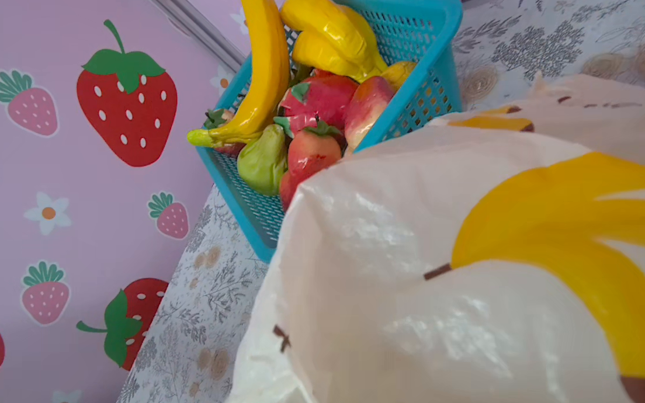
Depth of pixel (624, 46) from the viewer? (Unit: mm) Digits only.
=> 335
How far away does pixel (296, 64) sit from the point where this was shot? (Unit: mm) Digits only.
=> 516
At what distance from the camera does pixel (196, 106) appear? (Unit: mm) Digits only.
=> 800
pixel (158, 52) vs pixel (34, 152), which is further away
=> pixel (158, 52)
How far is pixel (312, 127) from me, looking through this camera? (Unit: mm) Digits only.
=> 437
